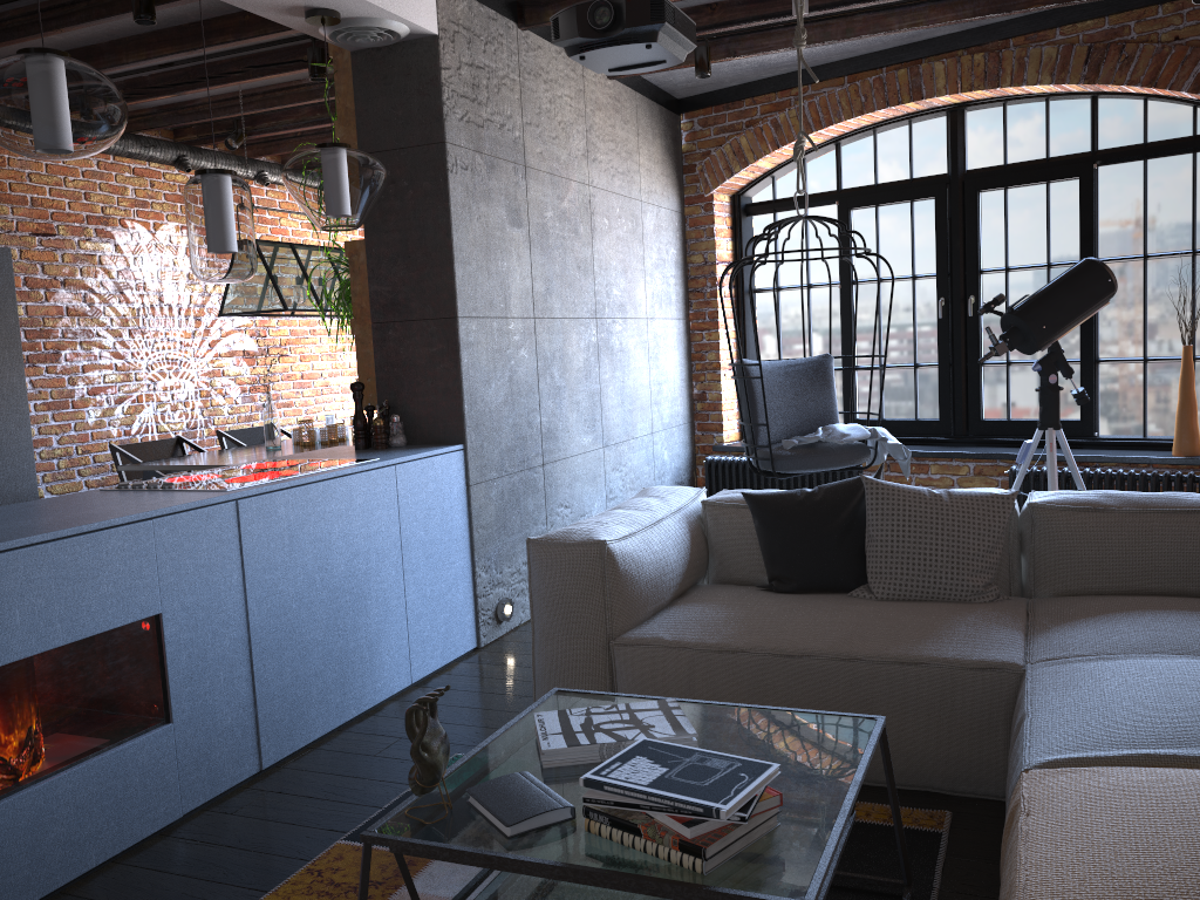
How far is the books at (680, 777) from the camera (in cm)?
170.0
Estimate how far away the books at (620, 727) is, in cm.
210.8
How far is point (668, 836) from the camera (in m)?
1.690
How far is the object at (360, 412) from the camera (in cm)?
414.3
